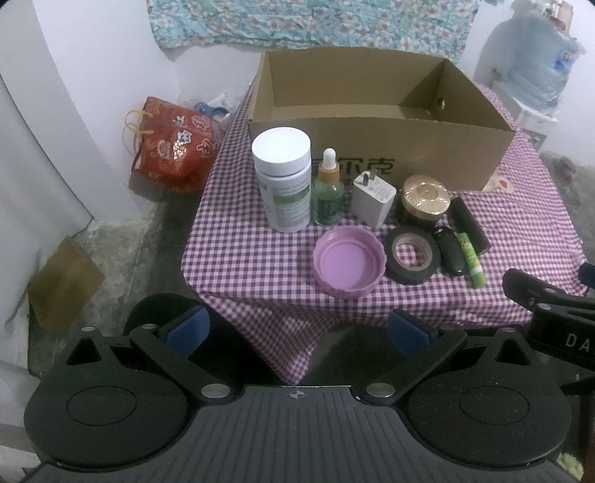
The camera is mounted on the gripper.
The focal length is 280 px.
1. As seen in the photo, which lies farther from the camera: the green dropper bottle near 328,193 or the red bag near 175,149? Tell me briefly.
The red bag is deeper.
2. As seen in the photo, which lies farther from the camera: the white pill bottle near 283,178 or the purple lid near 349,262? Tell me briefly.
The purple lid is deeper.
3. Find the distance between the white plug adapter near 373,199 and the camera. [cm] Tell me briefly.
26.5 centimetres.
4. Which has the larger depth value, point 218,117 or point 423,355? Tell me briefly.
Point 218,117 is the more distant one.
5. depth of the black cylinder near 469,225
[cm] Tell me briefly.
It's about 27.5 centimetres away.
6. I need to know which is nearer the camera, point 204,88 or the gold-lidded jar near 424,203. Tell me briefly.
That would be the gold-lidded jar near 424,203.
